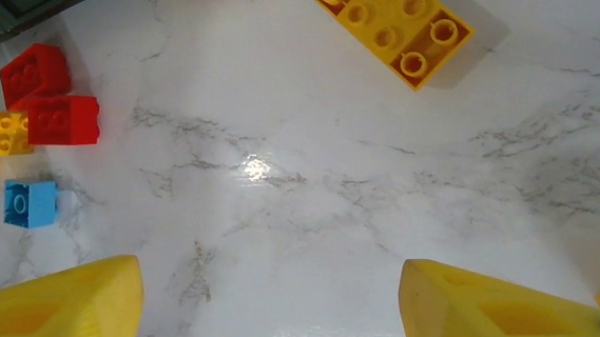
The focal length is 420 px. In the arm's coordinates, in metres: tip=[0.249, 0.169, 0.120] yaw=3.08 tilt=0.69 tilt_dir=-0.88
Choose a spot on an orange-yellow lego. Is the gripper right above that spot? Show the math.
Orange-yellow lego: pixel (393, 14)
Going straight down, the gripper lands at: (391, 210)
Gap right in the image: about 0.008 m
Gap up in the image: about 0.083 m
Image right, in the arm's axes = (cos(yaw), sin(yaw)) = (cos(3.08), sin(3.08)) = (-0.998, 0.062)
Image up, in the arm's axes = (-sin(yaw), cos(yaw)) = (-0.062, -0.998)
Move = gap right * image right + gap up * image up = 0.008 * (-0.998, 0.062) + 0.083 * (-0.062, -0.998) = (-0.013, -0.082) m
Target = tip + move = (0.249, 0.169) + (-0.013, -0.082) = (0.236, 0.087) m
Distance to move = sqrt((-0.013)^2 + (-0.082)^2) = 0.083 m
Lined up (within 0.02 m)? 0.083 >= 0.02, so no
